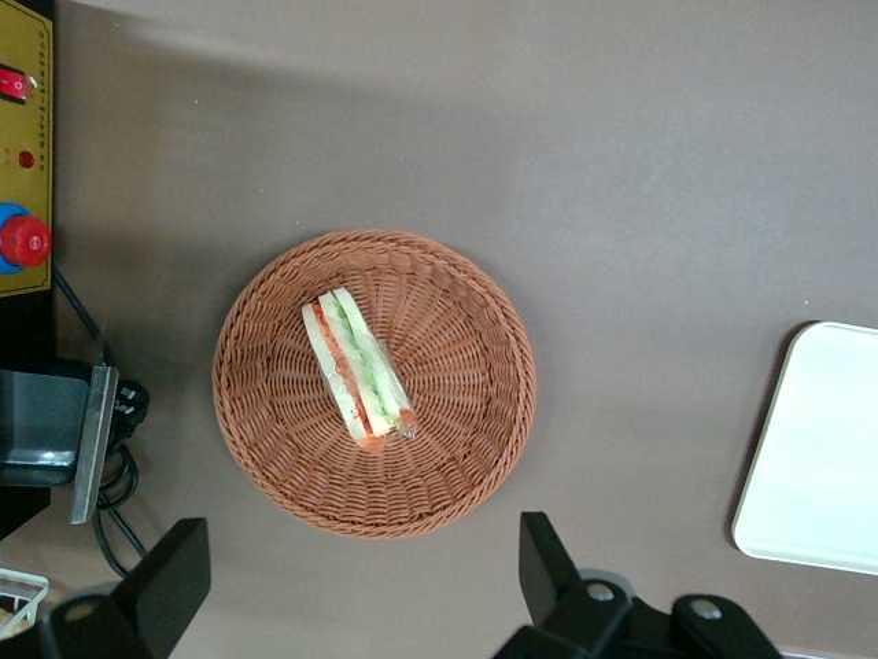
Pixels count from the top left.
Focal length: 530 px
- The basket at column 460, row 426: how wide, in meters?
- 0.290 meters
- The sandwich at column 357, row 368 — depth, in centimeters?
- 43.5 centimeters
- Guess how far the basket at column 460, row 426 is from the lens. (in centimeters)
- 53.5 centimeters
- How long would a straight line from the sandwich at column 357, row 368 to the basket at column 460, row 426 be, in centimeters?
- 14.7 centimeters
